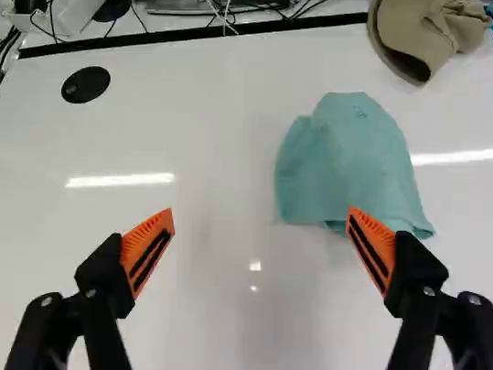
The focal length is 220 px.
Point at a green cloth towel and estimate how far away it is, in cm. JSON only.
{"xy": [349, 161], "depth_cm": 24.7}
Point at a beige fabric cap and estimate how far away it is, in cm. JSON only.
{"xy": [432, 11], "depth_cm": 38.3}
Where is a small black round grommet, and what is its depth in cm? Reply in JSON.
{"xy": [85, 84], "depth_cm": 38.5}
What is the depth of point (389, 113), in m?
0.33
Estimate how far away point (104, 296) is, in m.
0.10
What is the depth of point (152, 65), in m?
0.40
